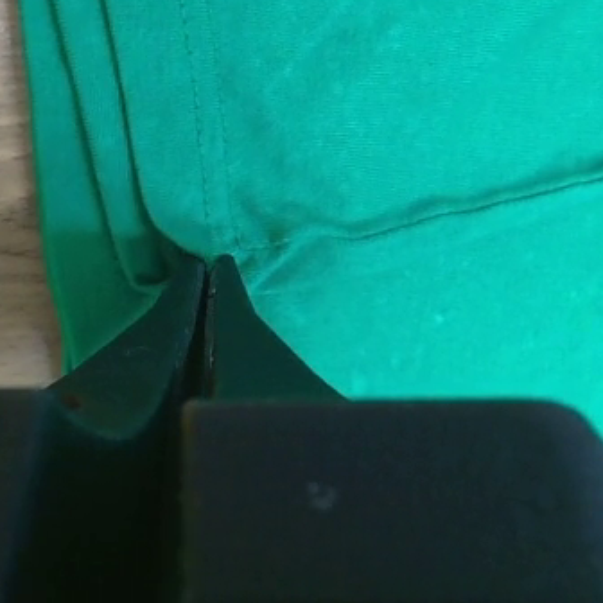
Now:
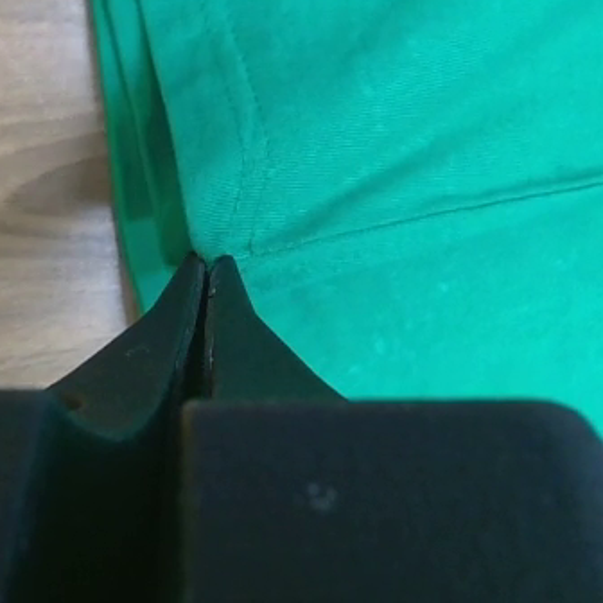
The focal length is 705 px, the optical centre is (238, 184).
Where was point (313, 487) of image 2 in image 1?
on the gripper
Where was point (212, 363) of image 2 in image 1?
on the gripper
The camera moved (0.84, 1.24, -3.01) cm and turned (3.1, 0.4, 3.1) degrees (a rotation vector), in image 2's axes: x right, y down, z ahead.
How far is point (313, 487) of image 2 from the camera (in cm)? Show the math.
Same point in image 1: it moves with the camera, so can't triangulate
Depth: about 3.2 cm
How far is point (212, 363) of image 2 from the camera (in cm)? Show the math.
Same point in image 1: it moves with the camera, so can't triangulate
Depth: about 8.9 cm
